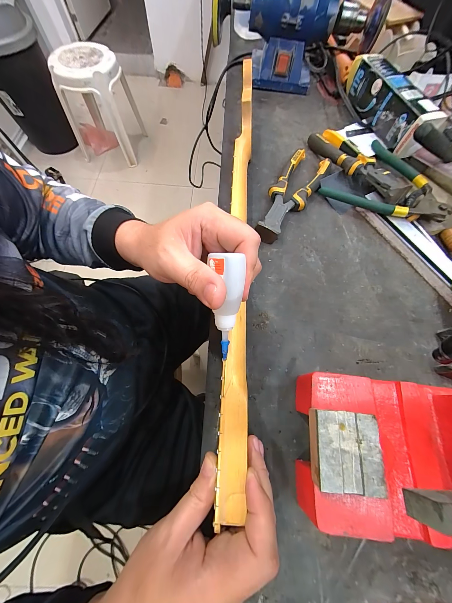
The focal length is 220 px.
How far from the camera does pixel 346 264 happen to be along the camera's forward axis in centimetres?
33.8

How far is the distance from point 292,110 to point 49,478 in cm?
73.8

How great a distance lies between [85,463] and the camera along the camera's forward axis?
277 mm

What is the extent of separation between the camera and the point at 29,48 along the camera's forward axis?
1072mm

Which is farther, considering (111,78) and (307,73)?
(111,78)

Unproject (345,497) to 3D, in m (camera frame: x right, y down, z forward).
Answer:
(0.103, 0.170, 0.191)

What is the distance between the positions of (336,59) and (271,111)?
8.07 inches

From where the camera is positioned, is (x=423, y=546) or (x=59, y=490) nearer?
(x=423, y=546)

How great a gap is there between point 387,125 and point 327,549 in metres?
0.625

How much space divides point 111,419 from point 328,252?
1.305 ft

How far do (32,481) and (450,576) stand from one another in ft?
1.375

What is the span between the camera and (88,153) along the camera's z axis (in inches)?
60.27

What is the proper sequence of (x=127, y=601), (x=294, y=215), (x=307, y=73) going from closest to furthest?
(x=127, y=601), (x=294, y=215), (x=307, y=73)

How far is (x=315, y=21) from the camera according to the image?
1.354 ft

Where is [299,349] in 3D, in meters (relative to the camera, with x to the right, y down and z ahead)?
(0.094, 0.062, 0.286)

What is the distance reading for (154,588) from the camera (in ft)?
0.509

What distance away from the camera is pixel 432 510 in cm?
8.3

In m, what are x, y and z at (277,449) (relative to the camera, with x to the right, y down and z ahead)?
(0.057, 0.163, 0.244)

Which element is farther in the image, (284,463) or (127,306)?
(127,306)

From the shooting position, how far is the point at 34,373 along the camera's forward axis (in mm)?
228

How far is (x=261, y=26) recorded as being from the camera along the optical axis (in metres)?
0.439

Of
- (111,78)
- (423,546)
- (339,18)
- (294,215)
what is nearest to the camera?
(423,546)

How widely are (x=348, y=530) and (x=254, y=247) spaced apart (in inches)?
9.56
